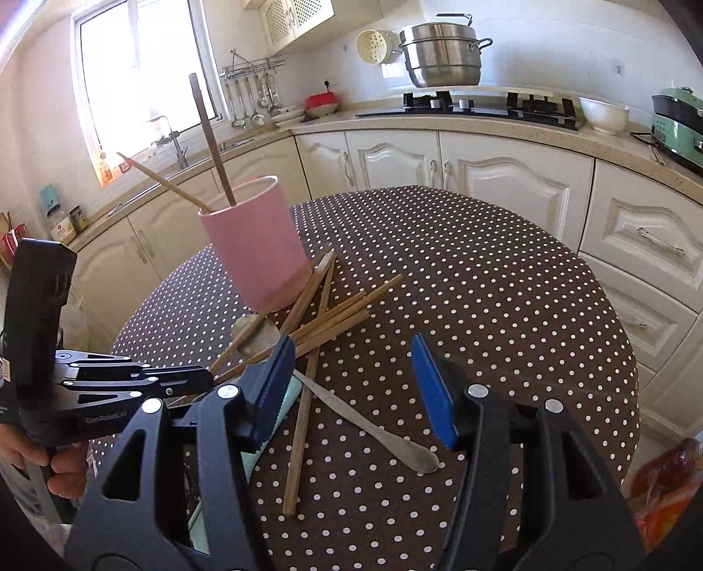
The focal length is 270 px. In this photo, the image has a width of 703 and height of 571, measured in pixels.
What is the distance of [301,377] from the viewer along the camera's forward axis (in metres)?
0.179

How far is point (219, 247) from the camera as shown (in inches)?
8.65

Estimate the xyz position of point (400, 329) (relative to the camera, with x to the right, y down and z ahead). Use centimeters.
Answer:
(3.7, 4.7, 20.8)

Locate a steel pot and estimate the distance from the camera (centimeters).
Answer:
(444, 57), 63.6 centimeters

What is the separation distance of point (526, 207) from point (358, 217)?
1.433 feet

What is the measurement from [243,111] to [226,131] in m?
0.173

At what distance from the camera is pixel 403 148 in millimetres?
741

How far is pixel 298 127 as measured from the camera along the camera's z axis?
3.593 feet

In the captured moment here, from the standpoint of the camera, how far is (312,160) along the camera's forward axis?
3.852ft

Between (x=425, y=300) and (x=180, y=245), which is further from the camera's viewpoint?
(x=180, y=245)

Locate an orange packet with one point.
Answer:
[665,515]

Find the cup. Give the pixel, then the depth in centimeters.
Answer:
(259,245), 21.8 centimeters

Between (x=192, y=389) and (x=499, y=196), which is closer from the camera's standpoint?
(x=192, y=389)

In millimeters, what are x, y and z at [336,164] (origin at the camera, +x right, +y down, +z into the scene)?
(-71, -432, 1049)

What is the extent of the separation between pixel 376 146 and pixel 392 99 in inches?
29.43

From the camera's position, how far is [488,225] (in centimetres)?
29.8

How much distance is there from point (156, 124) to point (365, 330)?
1746 mm

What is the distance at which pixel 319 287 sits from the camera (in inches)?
10.65

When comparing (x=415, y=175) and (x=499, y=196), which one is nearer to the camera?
(x=499, y=196)

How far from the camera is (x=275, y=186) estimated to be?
0.214m
